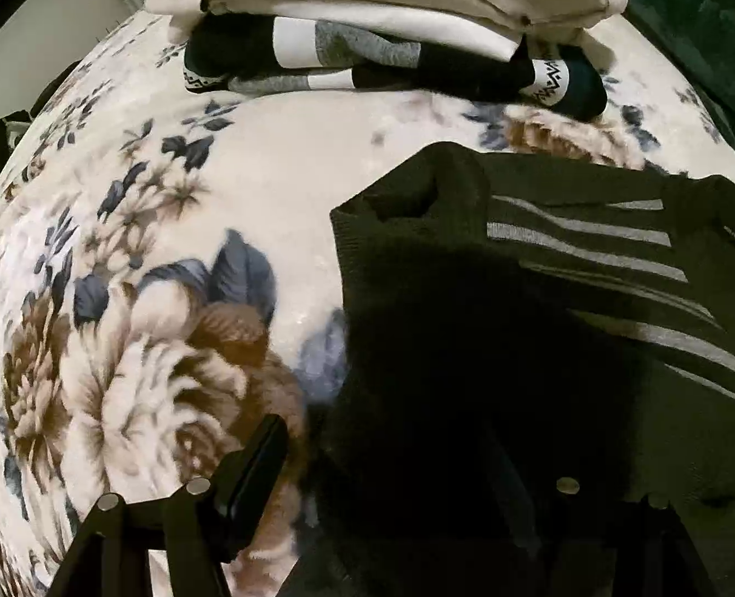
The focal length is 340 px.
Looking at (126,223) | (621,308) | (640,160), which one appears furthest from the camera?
(126,223)

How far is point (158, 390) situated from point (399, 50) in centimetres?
23.2

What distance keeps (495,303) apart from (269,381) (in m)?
0.10

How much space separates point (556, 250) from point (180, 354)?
0.611 feet

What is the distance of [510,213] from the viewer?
0.14 meters

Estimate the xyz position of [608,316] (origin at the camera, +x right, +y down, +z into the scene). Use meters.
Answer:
(0.103, 0.006, 0.116)

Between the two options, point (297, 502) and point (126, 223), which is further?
point (126, 223)

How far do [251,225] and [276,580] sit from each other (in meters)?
0.18

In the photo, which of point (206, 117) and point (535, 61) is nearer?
point (535, 61)

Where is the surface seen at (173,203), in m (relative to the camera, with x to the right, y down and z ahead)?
(-0.122, -0.062, 0.180)

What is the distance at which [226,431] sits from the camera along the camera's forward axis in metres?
0.13

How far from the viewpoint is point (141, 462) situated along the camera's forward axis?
0.434 feet

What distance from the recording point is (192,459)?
131mm

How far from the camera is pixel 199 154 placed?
19.1 centimetres

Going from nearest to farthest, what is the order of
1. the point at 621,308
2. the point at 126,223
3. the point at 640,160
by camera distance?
the point at 621,308 < the point at 640,160 < the point at 126,223

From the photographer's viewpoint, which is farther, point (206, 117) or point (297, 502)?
point (206, 117)

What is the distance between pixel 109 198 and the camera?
19.4 centimetres

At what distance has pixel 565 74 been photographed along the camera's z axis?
0.480 ft

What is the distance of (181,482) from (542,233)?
20.8cm

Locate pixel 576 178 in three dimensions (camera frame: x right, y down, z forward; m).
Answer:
(0.107, -0.065, 0.141)

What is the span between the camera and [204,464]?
5.11 inches

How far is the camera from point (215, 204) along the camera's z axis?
0.573 ft
